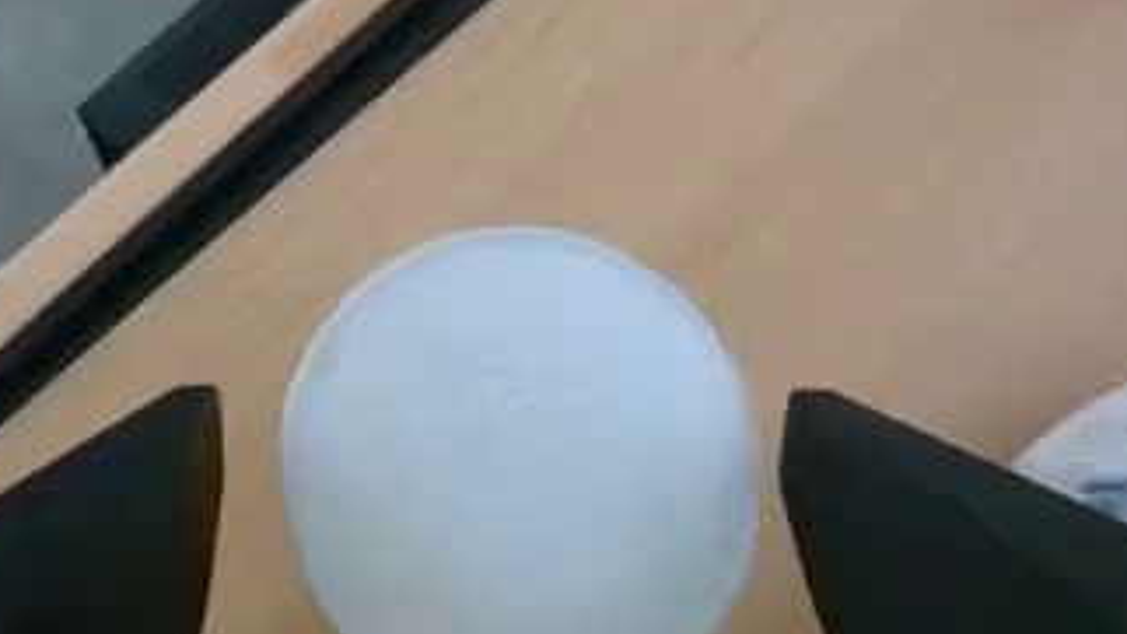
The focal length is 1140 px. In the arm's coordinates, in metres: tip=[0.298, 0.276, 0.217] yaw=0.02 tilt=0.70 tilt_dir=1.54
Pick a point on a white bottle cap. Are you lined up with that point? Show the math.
White bottle cap: pixel (523, 467)
Where the gripper would land if lowered vertically: (510, 436)
Error right in the image ~ 0.000 m
Error up in the image ~ -0.004 m
Image right, in the arm's axes = (cos(yaw), sin(yaw)) = (cos(0.02), sin(0.02)) = (1.000, 0.020)
Image up, in the arm's axes = (-sin(yaw), cos(yaw)) = (-0.020, 1.000)
Move = error right * image right + error up * image up = 0.000 * (1.000, 0.020) + (-0.004) * (-0.020, 1.000) = (0.000, -0.004) m
Target = tip + move = (0.298, 0.276) + (0.000, -0.004) = (0.298, 0.272) m
Length of the move = sqrt(0.000**2 + (-0.004)**2) = 0.004 m
Lined up (within 0.02 m)? 0.004 < 0.02, so yes
